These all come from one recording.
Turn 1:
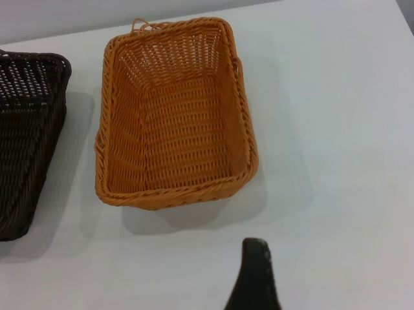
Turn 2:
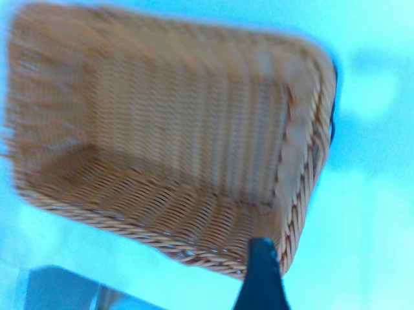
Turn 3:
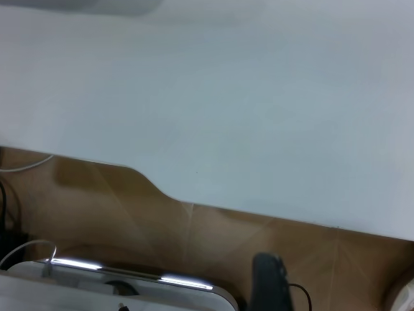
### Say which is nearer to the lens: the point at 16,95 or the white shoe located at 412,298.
the point at 16,95

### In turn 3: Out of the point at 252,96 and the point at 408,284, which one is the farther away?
the point at 408,284

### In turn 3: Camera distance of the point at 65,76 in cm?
44.8 cm

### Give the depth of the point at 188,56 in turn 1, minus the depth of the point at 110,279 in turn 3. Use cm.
-33.5 cm

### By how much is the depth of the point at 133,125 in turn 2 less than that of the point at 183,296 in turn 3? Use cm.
49.7 cm

